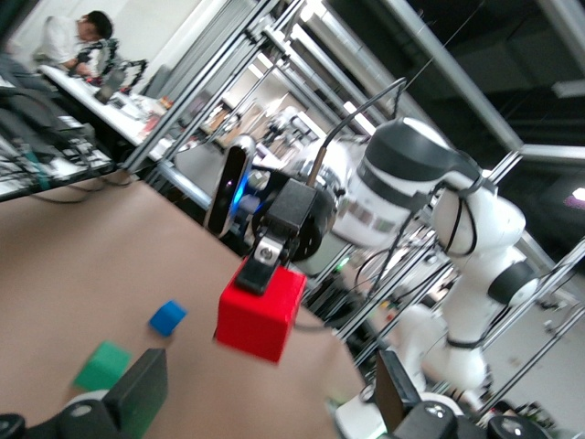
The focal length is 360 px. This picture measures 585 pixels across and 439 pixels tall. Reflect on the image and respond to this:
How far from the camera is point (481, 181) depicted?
0.534 meters

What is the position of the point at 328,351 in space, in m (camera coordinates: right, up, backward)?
(0.133, -0.513, -1.416)

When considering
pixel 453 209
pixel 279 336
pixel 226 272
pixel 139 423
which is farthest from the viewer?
pixel 226 272

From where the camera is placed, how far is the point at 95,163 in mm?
1217

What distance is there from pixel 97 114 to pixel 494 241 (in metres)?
2.133

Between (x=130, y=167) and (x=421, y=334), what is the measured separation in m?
1.208

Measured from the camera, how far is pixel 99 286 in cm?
72.9

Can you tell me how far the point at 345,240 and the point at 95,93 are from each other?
2.262 m

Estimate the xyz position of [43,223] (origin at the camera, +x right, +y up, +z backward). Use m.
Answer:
(-0.547, 0.000, -0.762)

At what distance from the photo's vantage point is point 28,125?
105.2 centimetres

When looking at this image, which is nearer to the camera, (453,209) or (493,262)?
(453,209)

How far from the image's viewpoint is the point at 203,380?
2.365 ft

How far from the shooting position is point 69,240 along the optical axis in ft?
2.569

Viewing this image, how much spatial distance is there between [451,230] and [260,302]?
0.438 metres

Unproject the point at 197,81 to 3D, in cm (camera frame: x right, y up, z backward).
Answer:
(-37.2, 54.1, -134.6)

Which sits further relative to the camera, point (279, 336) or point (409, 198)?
point (409, 198)

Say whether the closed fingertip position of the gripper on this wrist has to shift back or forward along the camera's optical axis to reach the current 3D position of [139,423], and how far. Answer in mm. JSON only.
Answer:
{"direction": "back", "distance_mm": 40}

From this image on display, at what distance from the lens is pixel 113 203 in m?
1.103

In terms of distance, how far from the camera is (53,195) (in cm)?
88.6

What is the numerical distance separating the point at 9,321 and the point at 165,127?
1016 millimetres

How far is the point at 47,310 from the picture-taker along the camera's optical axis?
0.583 m

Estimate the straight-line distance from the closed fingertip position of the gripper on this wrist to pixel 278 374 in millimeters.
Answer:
874

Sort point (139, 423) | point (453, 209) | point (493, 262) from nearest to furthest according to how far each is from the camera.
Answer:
1. point (139, 423)
2. point (453, 209)
3. point (493, 262)

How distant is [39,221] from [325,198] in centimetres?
69.0

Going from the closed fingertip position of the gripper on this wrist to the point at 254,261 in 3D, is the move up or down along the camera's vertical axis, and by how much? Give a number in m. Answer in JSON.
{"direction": "up", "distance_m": 0.027}

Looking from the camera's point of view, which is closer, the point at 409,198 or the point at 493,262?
the point at 409,198

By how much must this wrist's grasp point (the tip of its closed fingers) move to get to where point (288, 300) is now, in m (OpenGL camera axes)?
(0.004, -0.008, -0.161)
